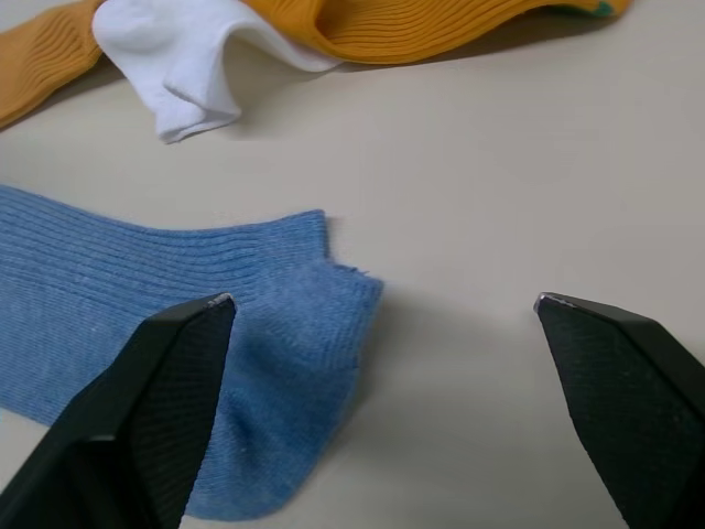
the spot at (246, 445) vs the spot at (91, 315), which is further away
The spot at (91, 315) is deeper.

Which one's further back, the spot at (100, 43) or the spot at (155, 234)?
The farther one is the spot at (100, 43).

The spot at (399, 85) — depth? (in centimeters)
Depth: 17.9 centimetres.

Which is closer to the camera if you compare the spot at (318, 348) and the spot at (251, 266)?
That's the spot at (318, 348).

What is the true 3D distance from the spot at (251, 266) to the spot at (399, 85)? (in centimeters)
The distance is about 10.0 centimetres.

